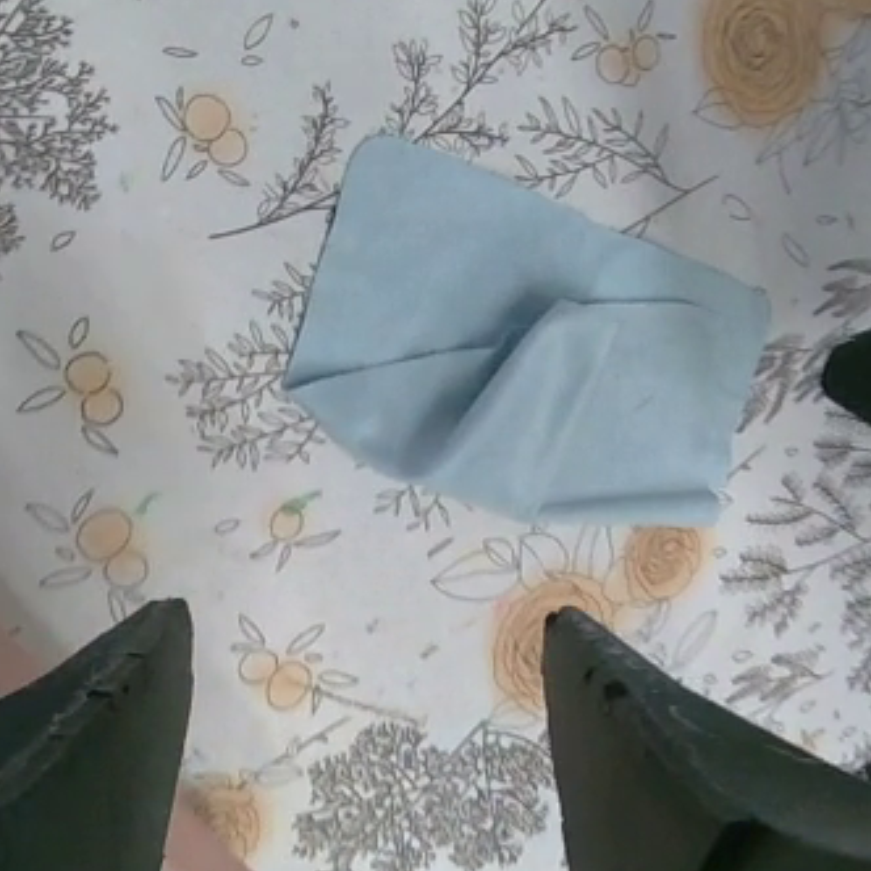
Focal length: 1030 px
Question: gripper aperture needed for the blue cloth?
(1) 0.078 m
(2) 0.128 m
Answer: 1

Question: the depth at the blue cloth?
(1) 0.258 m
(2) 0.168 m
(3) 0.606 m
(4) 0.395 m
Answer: 1

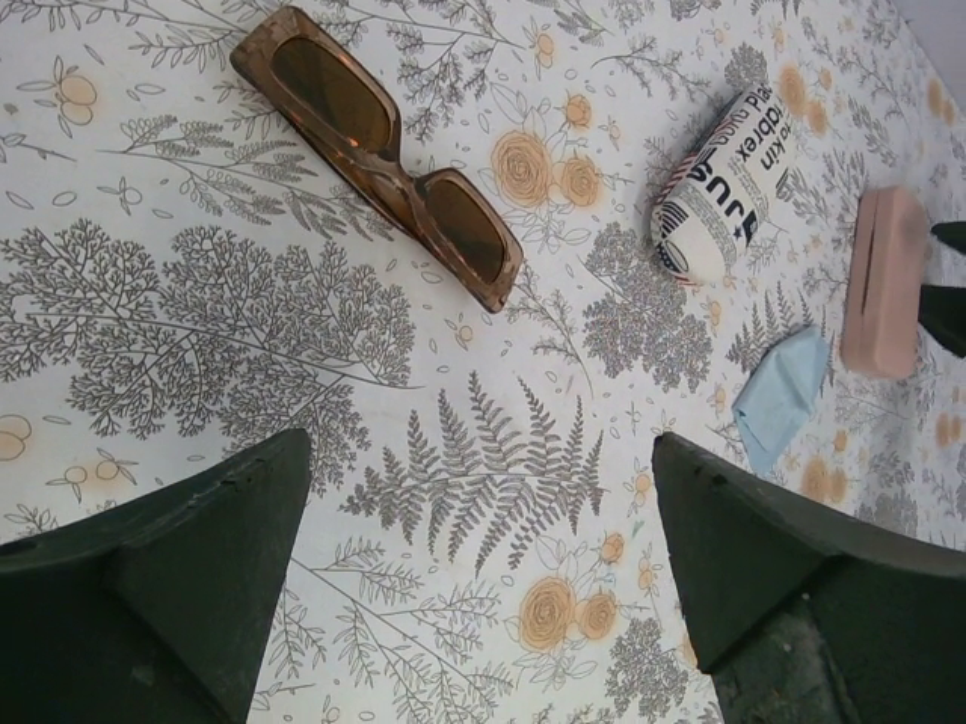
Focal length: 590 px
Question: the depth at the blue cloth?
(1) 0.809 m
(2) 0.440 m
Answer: 2

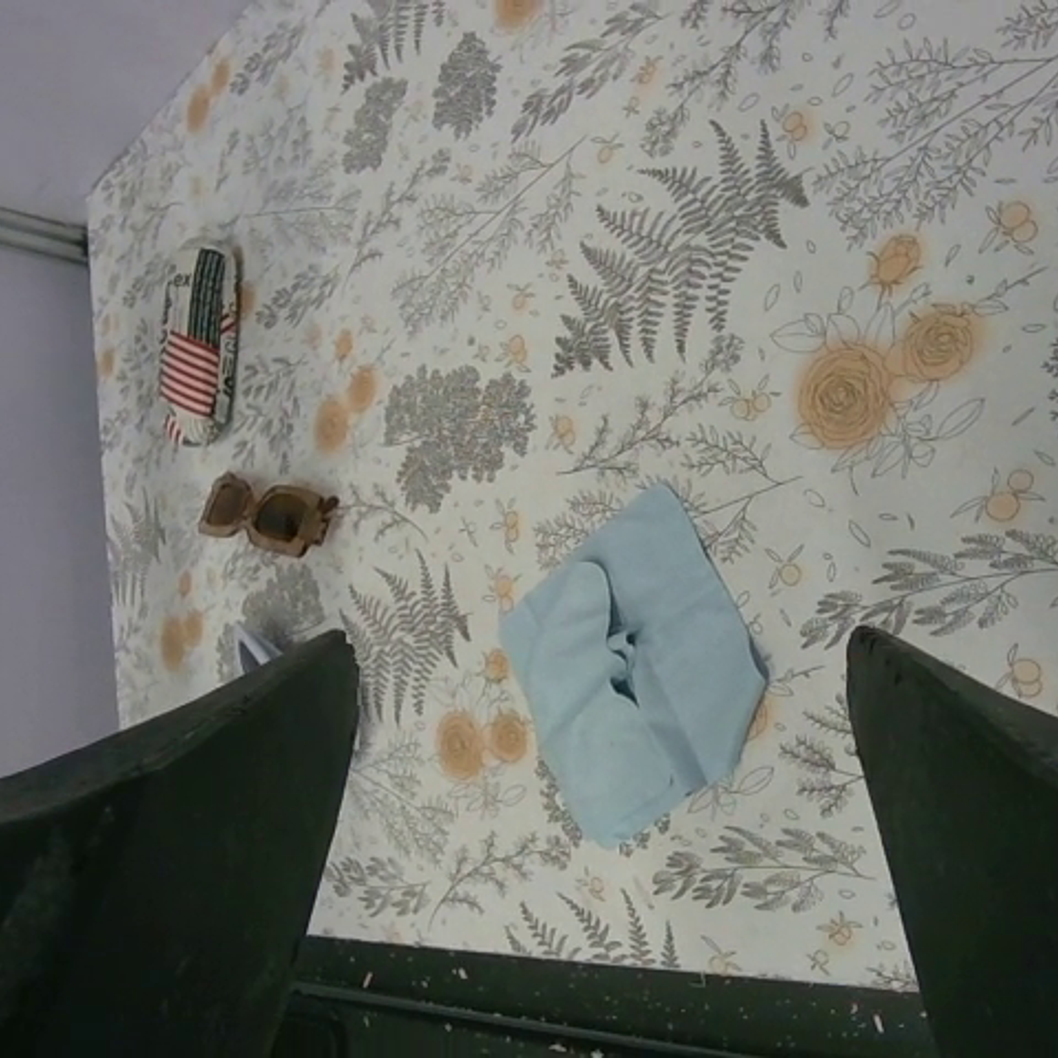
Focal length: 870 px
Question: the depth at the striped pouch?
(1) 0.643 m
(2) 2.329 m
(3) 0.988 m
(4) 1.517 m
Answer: 1

